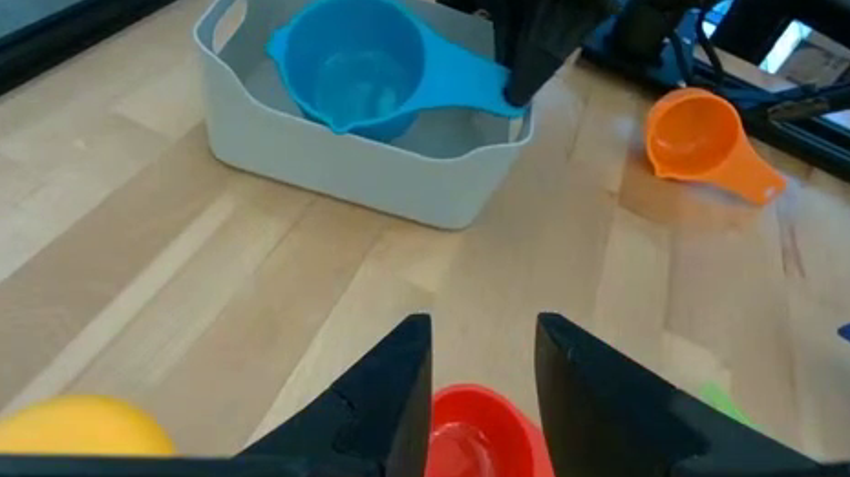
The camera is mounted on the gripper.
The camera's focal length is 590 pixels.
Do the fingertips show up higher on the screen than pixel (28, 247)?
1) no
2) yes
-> 1
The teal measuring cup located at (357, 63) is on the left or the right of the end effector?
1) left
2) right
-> 1
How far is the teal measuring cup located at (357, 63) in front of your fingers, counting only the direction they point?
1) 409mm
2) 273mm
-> 2
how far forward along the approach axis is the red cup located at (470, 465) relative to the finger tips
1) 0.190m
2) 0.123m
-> 2
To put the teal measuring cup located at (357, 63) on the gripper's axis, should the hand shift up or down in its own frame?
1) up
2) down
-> 1
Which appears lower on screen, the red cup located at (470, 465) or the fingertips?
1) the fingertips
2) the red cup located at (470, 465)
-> 2
